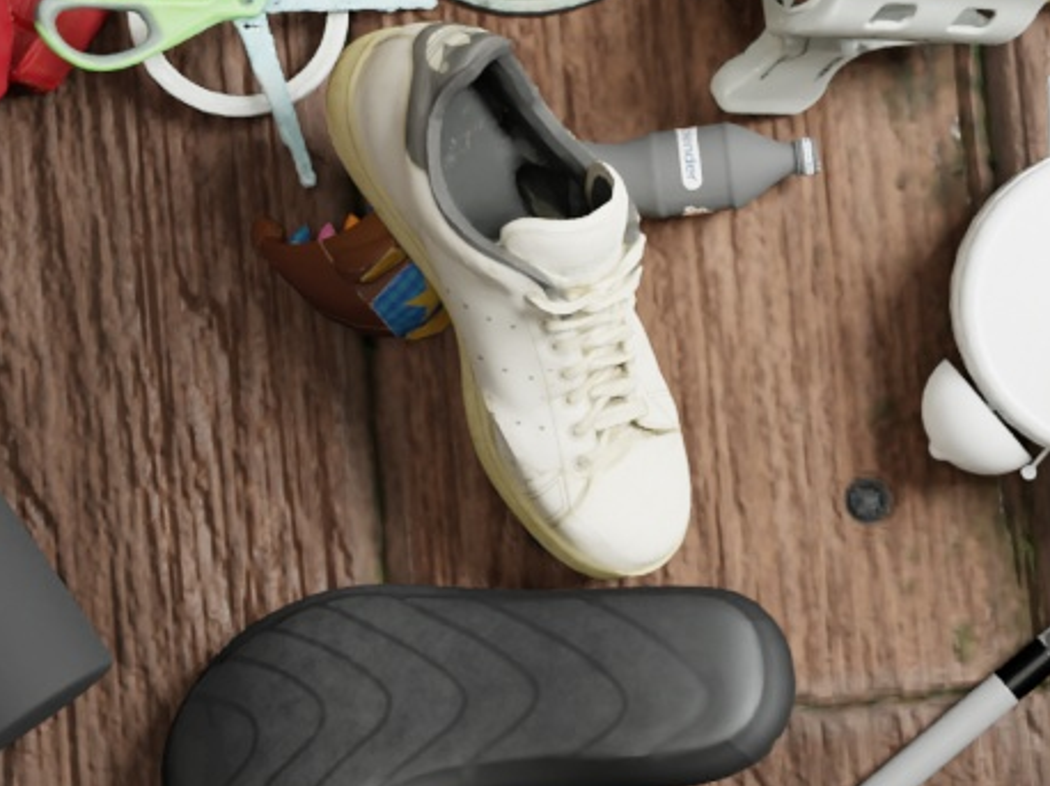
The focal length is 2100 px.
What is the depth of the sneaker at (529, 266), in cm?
81.3
